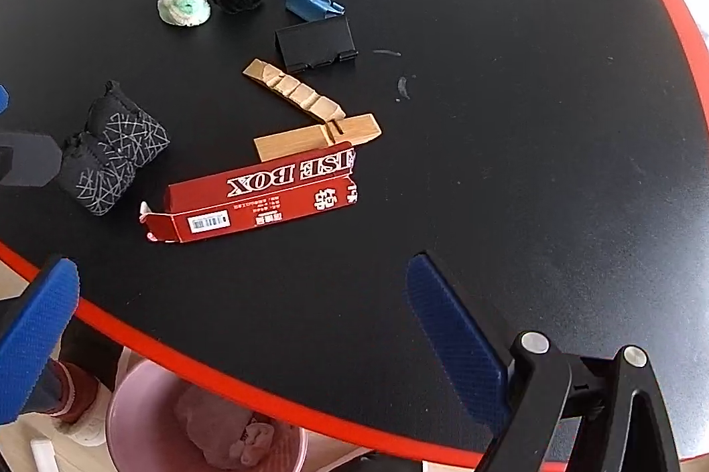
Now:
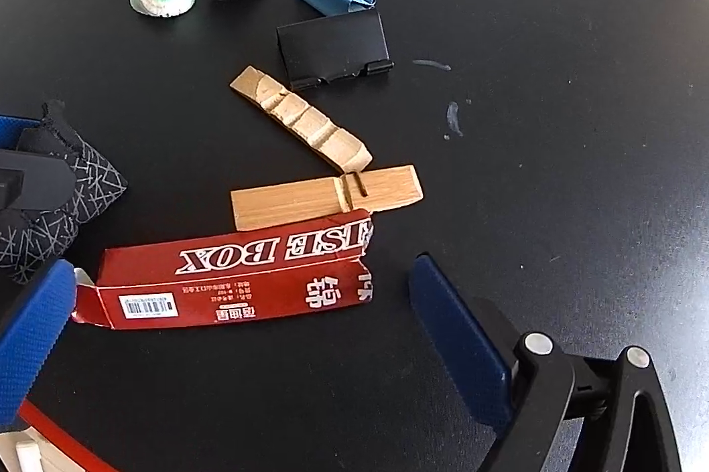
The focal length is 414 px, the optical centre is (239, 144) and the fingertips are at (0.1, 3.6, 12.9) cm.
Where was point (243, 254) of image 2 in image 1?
[271, 177]
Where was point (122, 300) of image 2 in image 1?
[189, 220]
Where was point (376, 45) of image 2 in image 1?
[346, 41]
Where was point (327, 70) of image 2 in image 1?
[311, 59]
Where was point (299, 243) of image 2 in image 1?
[308, 167]
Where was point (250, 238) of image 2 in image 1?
[275, 165]
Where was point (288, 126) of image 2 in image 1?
[286, 96]
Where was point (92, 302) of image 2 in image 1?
[165, 225]
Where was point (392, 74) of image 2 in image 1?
[357, 60]
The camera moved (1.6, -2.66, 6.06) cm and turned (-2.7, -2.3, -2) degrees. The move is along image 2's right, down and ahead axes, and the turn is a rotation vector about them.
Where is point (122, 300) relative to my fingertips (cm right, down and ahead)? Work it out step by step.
Same point in image 1: (189, 220)
Lens distortion: too large to triangulate
Depth ~ 11.0 cm
Right of the camera ~ -3.4 cm
Down from the camera ~ 4.5 cm
Offset = (right, down, depth) - fingertips = (-3.4, 4.5, 11.0) - (0.1, 3.6, 12.9) = (-3.5, 0.9, -1.9) cm
Between the fingers? maybe
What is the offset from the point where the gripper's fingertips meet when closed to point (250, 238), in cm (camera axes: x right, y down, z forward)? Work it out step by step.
Same point in image 1: (275, 165)
Lens distortion: small
Corrected for the turn = (275, 165) rotated by (2.7, 2.3, 2) degrees = (291, 147)
Shift in y = 147 - 238 = -91 px
Pixels from centre = 147 - 144 = 3 px
Depth = (focal length * move down - pixels from centre * move ahead) / shift = (414 * (-2.66) - 3 * 6.06) / (-91) = (-1101.24 - 18.18) / (-91) = -1119.42 / (-91) = 12.3 cm
Right of the camera = (x - centre x) * depth / focal length = (250 - 239) * 12.3 / 414 = 0.3 cm
Down from the camera = (y - centre y) * depth / focal length = (238 - 144) * 12.3 / 414 = 2.8 cm
Offset = (right, down, depth) - fingertips = (0.3, 2.8, 12.3) - (0.1, 3.6, 12.9) = (0.2, -0.8, -0.6) cm
Between the fingers? yes
